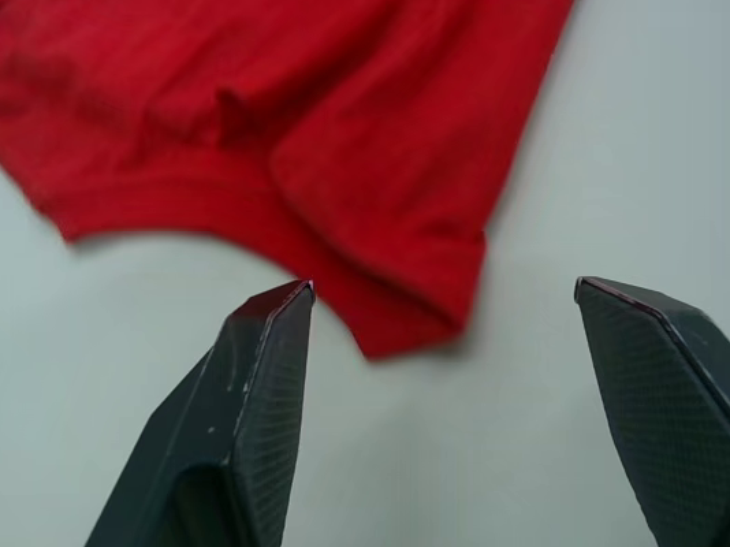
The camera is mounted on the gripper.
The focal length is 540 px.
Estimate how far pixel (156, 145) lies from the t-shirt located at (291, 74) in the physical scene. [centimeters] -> ~5 centimeters
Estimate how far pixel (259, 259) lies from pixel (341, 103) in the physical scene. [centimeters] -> ~6 centimeters
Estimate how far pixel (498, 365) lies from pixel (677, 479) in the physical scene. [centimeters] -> ~6 centimeters
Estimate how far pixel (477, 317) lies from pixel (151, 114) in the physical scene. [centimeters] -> ~12 centimeters
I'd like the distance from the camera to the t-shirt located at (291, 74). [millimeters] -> ~155 millimeters
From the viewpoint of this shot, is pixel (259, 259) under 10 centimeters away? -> no
